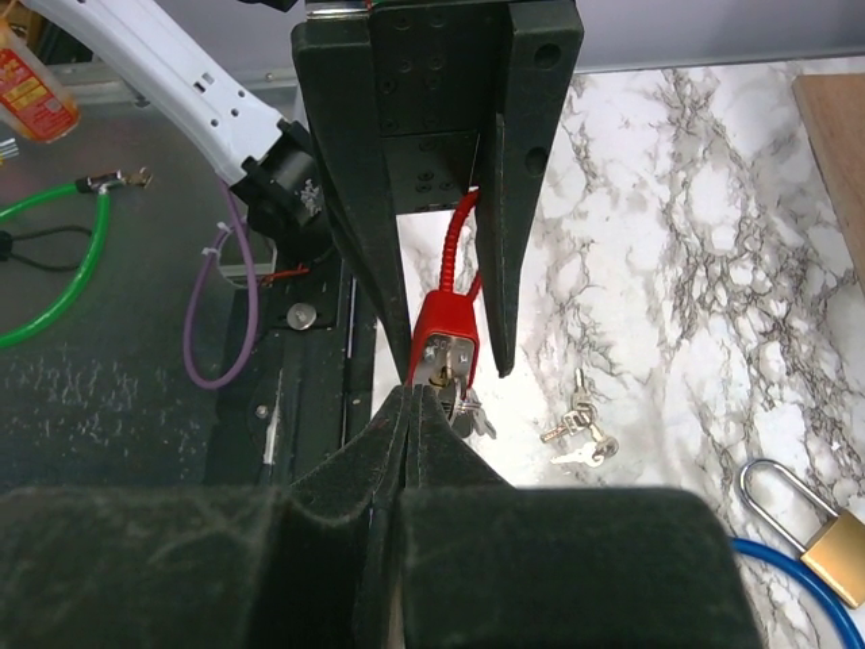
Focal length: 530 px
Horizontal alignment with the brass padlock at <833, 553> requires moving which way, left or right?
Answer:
Right.
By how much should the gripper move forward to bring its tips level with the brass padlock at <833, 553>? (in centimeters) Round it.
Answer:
4 cm.
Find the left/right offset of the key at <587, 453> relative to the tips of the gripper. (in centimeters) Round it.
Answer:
Right 14 cm.
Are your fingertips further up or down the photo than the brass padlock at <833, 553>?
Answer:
Up.
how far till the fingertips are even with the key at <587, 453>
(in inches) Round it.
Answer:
5 in.
